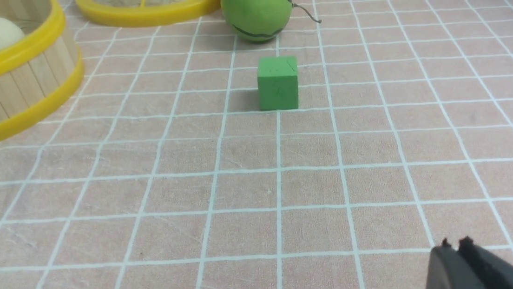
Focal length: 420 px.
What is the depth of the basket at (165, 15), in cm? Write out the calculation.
Actual span ≈ 16.0 cm
Opposite edges: (82, 13), (208, 13)
Span in pixels = 208 - 82 = 126 px
Depth = focal length × actual span / span in pixels = 420 × 16.0 / 126 = 53.3 cm
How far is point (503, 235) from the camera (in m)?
0.271
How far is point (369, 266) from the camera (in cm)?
25.7
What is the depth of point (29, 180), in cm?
32.7
